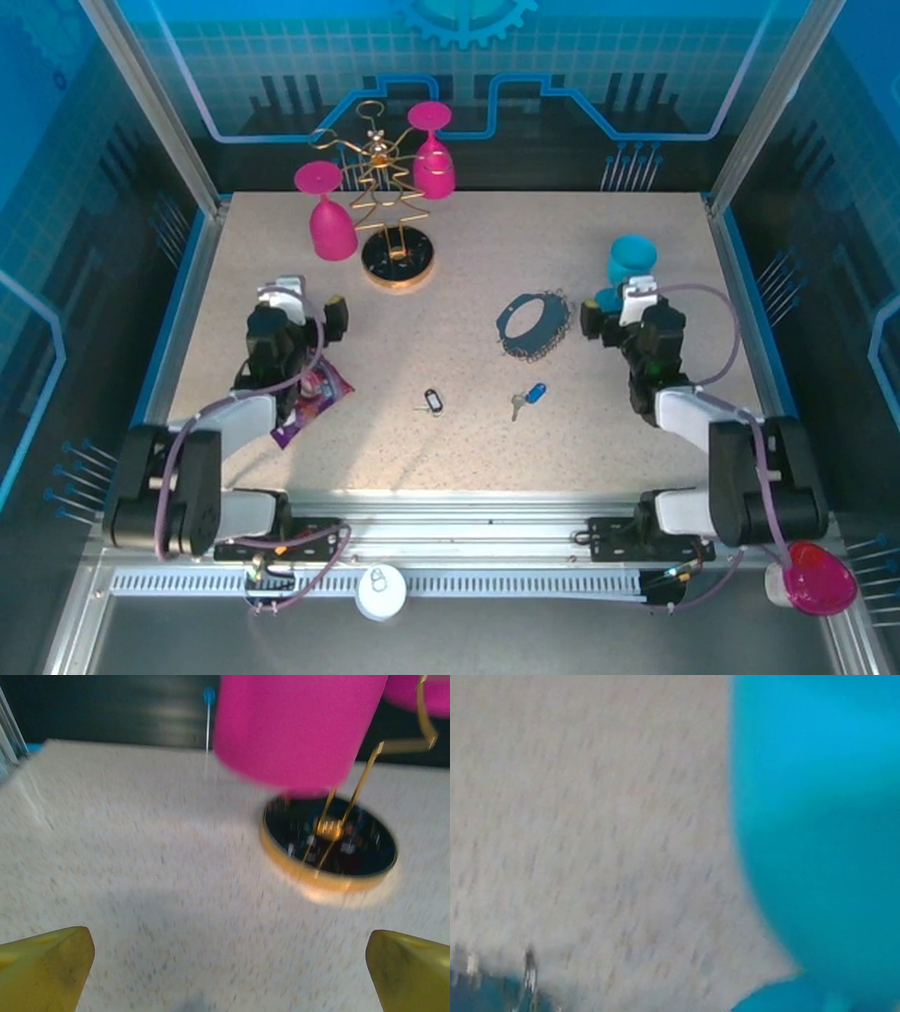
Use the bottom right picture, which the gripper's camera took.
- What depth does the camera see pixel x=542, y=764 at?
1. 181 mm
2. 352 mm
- 2
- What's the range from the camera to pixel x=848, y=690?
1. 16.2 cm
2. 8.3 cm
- 2
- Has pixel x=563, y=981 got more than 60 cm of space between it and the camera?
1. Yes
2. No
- 2
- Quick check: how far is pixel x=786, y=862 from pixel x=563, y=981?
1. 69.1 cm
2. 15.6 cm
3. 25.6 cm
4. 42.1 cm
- 2
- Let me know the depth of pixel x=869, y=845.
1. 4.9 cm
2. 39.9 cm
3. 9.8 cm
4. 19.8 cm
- 3
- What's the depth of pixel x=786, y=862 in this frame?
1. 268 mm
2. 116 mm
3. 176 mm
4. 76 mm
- 2
